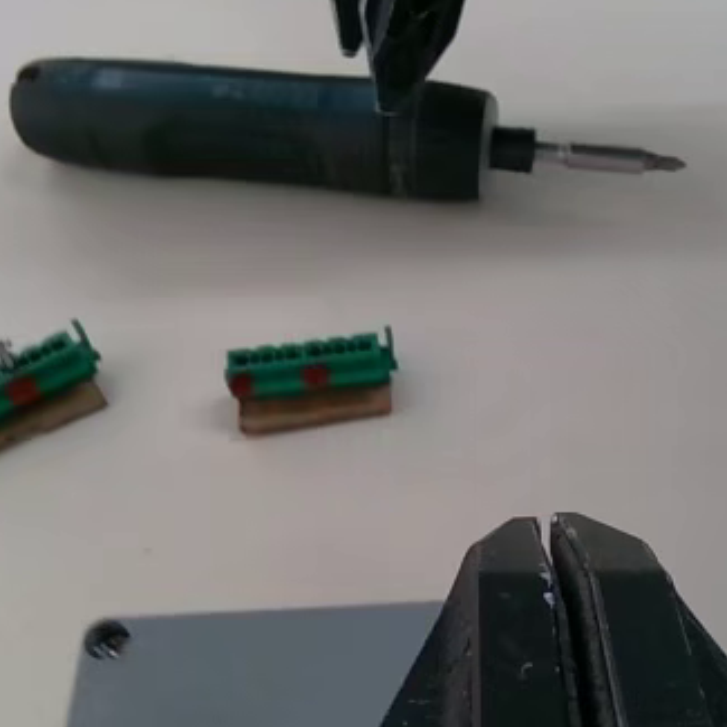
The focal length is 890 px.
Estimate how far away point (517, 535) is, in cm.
8.5
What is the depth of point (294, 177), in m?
0.30
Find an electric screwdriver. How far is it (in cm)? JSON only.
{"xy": [180, 119], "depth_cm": 29.6}
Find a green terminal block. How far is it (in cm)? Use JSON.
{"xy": [21, 381], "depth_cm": 24.1}
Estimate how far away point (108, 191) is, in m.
0.31
